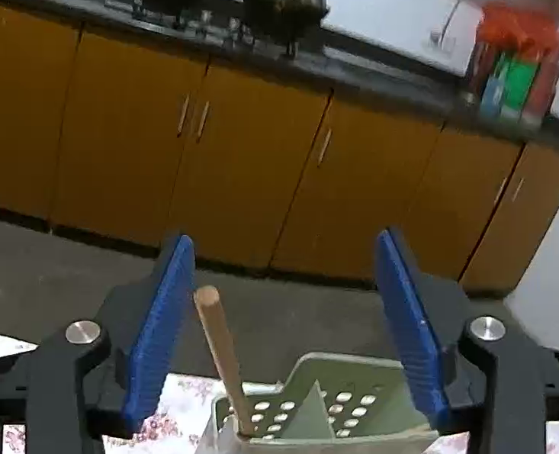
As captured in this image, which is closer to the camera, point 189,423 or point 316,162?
point 189,423

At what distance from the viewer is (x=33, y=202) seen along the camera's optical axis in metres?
1.40

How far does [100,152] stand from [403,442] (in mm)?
1297

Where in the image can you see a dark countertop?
(364, 69)

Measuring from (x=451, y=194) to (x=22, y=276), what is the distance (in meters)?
1.47

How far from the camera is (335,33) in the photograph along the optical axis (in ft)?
5.95

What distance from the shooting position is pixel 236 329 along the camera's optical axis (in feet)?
4.75

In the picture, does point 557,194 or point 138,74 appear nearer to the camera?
point 138,74

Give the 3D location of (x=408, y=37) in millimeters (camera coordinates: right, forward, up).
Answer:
(569, 1880, 808)

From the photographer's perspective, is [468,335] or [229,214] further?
[229,214]

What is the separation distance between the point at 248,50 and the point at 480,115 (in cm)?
88.7

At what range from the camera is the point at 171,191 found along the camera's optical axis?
4.762 feet

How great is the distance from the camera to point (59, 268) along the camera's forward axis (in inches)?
54.00

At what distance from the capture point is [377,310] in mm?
1754

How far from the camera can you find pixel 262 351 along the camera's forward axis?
55.04 inches

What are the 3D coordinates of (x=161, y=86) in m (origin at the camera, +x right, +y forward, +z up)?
(-0.341, 1.272, 0.391)

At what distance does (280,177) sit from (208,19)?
555 millimetres

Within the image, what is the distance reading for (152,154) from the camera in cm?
137.6
